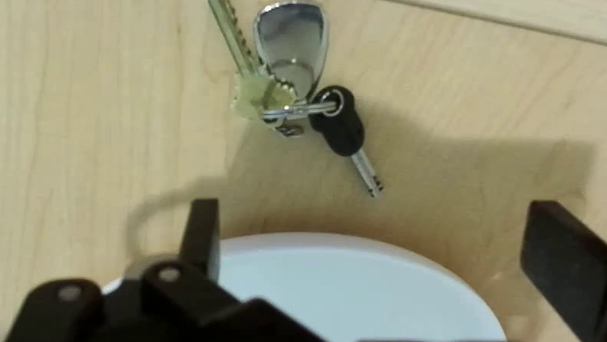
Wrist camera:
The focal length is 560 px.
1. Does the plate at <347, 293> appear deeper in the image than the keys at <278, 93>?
yes
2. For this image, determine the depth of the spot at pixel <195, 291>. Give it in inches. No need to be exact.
4
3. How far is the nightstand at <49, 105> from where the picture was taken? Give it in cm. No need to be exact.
20
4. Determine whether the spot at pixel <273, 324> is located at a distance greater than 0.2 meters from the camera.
no
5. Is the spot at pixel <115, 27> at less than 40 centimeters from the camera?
yes
